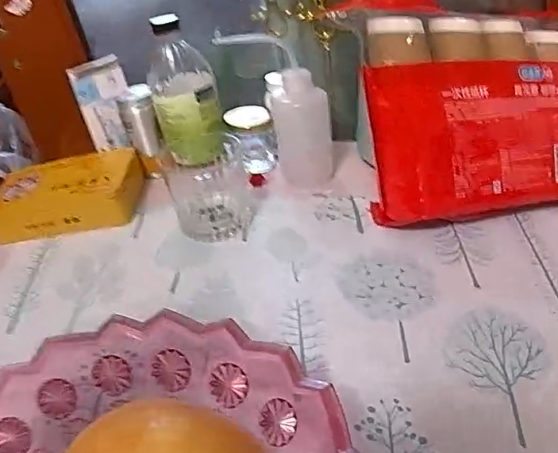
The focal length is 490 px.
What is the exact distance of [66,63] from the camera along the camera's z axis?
23.24 inches

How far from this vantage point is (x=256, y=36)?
47.0 cm

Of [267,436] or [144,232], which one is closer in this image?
[267,436]

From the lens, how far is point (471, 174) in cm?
45.3

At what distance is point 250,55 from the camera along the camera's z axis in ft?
1.969

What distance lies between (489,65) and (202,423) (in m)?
0.459

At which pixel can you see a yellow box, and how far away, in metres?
[66, 193], 0.513 metres

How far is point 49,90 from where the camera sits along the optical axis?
622 mm

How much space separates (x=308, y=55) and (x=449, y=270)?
33.1 cm

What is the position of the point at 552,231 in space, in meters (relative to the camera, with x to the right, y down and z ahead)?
(0.303, -0.017, 0.480)

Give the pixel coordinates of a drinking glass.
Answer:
(209, 197)

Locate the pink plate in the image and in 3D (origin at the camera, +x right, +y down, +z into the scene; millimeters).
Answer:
(162, 376), at (-79, 101, 311)

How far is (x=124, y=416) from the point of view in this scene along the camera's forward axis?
0.293 ft

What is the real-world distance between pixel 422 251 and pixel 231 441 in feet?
1.312

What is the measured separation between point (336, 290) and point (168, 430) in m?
0.345

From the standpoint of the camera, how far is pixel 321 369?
35.6cm

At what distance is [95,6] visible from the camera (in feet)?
1.842

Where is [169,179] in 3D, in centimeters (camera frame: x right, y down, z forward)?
(-10.3, -4.7, 46.2)

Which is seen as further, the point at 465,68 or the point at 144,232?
the point at 144,232

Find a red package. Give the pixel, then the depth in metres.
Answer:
[475, 138], 0.444 metres

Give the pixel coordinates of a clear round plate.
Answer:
[279, 424]

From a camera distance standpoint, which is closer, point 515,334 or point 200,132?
point 515,334
